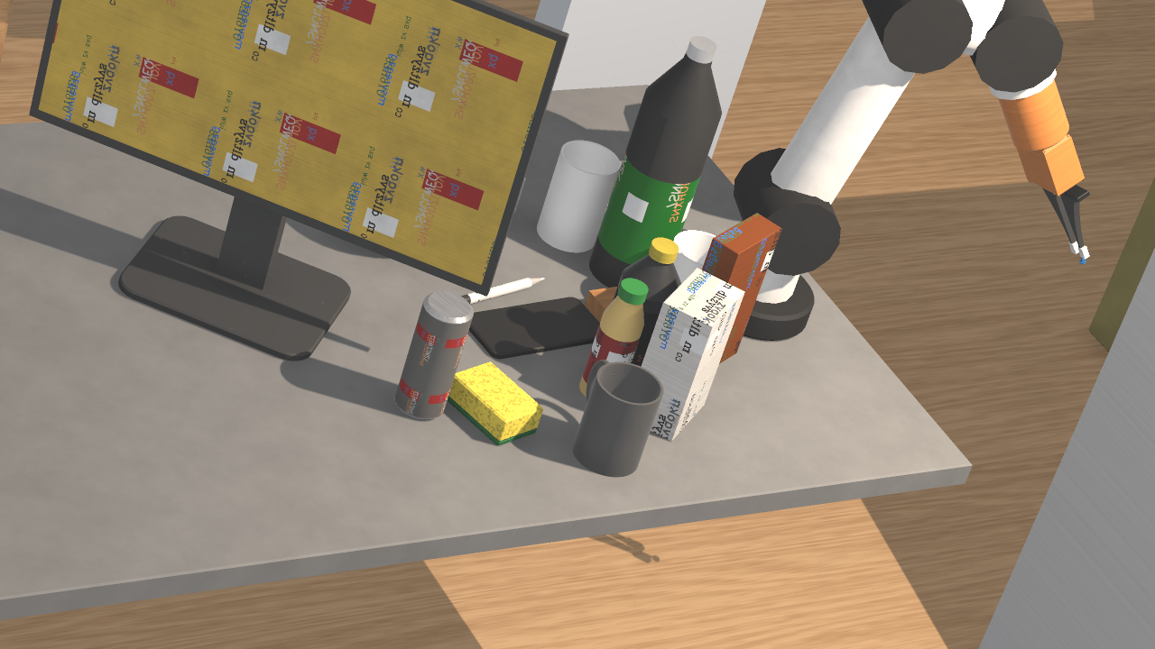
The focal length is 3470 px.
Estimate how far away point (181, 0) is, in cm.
353.7
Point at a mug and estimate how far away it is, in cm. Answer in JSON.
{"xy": [616, 417], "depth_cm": 357.0}
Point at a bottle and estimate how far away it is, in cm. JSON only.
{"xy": [618, 328], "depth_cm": 366.1}
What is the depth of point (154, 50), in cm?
357.6
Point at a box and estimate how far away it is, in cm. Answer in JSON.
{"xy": [689, 346], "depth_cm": 362.9}
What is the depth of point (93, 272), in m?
3.662
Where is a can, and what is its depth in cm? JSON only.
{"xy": [434, 355], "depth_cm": 355.4}
